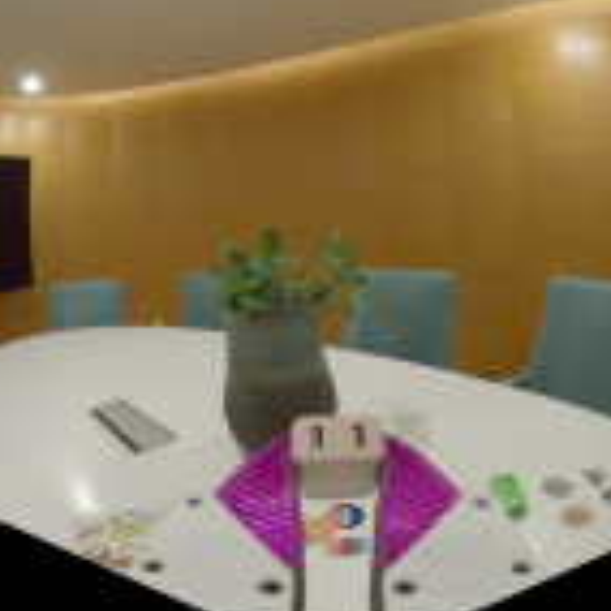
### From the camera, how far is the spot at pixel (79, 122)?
Close to 283.8 cm.

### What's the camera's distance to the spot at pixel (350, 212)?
About 292.9 cm.

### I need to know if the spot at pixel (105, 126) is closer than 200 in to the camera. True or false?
true

